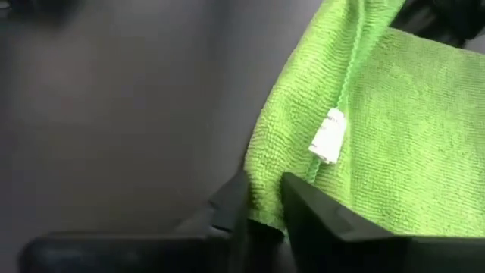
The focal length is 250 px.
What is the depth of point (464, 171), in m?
0.13
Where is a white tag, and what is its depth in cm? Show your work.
Location: (328, 137)
Endpoints: (318, 129), (343, 141)
Span in the image = sqrt((343 - 318)^2 + (141 - 129)^2) = 28 px
Actual span: about 1.4 cm
Distance = focal length * actual span / span in the image = 250 * 1.4 / 28 = 12.5 cm
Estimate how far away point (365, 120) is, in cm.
13.4
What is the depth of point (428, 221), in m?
0.12
